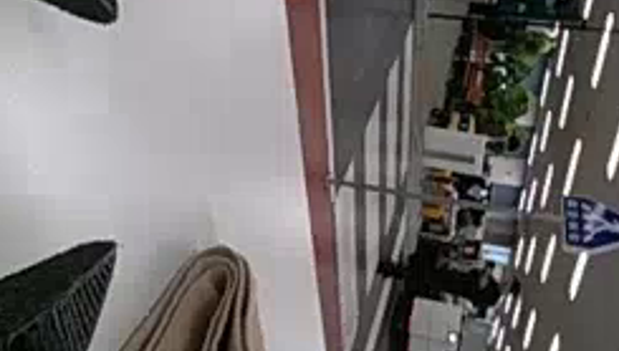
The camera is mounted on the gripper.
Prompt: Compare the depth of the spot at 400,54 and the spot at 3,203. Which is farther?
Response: I'd go with the spot at 400,54.

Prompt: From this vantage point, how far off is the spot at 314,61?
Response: It's 3.17 m away.

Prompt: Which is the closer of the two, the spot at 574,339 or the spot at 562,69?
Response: The spot at 574,339 is in front.

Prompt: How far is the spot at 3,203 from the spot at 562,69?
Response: Roughly 11.94 m.

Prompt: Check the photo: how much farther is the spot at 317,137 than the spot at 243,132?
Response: The spot at 317,137 sits 2.98 m further back.

